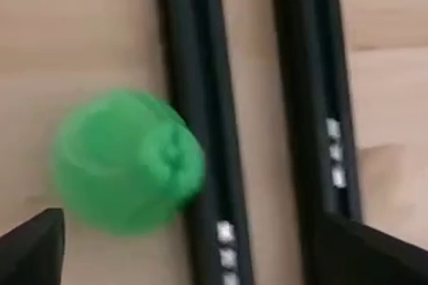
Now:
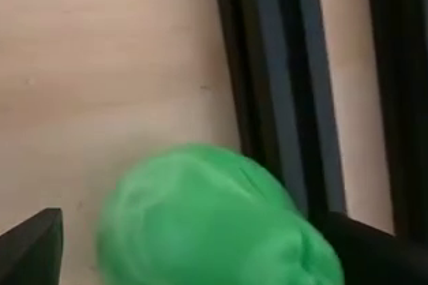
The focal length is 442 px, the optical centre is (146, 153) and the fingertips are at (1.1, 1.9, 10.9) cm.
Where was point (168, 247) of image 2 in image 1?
[96, 140]
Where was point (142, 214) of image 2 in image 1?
[83, 122]
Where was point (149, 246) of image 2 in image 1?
[83, 139]
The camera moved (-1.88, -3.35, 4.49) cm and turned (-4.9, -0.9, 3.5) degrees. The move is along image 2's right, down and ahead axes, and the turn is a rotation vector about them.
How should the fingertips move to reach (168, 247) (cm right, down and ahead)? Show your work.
Same point in image 1: (96, 140)
Lens distortion: small
Corrected for the turn = (96, 140) rotated by (4.9, 0.9, -3.5) degrees = (101, 105)
Parallax in y = 105 - 247 = -142 px
Pixels from centre = 105 - 153 = -48 px
Depth = (focal length × move down - pixels from centre × move ahead) / parallax = (442 × (-3.35) - (-48) × 4.49) / (-142) = (-1480.7 - (-215.52)) / (-142) = -1265.18 / (-142) = 8.9 cm
Right of the camera = (x - centre x) × depth / focal length = (168 - 146) × 8.9 / 442 = 0.4 cm
Down from the camera = (y - centre y) × depth / focal length = (247 - 153) × 8.9 / 442 = 1.9 cm
From the fingertips = (right, down, depth) - fingertips = (0.4, 1.9, 8.9) - (1.1, 1.9, 10.9) = (-0.7, 0.0, -2.0) cm
Between the fingers? yes
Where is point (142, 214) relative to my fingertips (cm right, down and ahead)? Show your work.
Same point in image 1: (83, 122)
Lens distortion: small
Corrected for the turn = (83, 122) rotated by (4.9, 0.9, -3.5) degrees = (87, 88)
Parallax in y = 88 - 214 = -126 px
Pixels from centre = 88 - 153 = -65 px
Depth = (focal length × move down - pixels from centre × move ahead) / parallax = (442 × (-3.35) - (-65) × 4.49) / (-126) = (-1480.7 - (-291.85)) / (-126) = -1188.85 / (-126) = 9.4 cm
Right of the camera = (x - centre x) × depth / focal length = (142 - 146) × 9.4 / 442 = -0.1 cm
Down from the camera = (y - centre y) × depth / focal length = (214 - 153) × 9.4 / 442 = 1.3 cm
From the fingertips = (right, down, depth) - fingertips = (-0.1, 1.3, 9.4) - (1.1, 1.9, 10.9) = (-1.2, -0.6, -1.5) cm
Between the fingers? maybe
